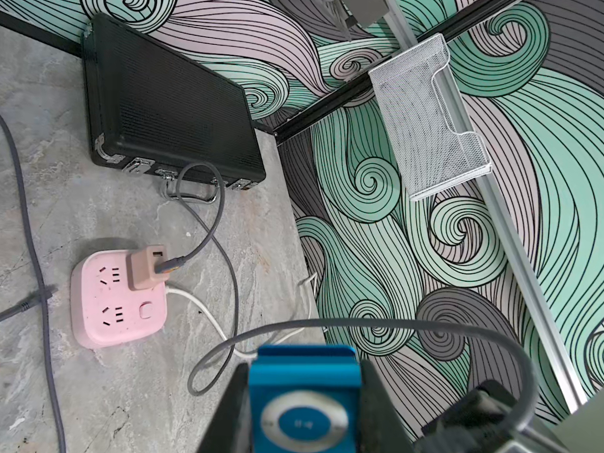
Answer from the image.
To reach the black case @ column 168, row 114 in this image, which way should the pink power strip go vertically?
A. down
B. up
B

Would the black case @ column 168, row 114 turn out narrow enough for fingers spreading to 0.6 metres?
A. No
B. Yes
B

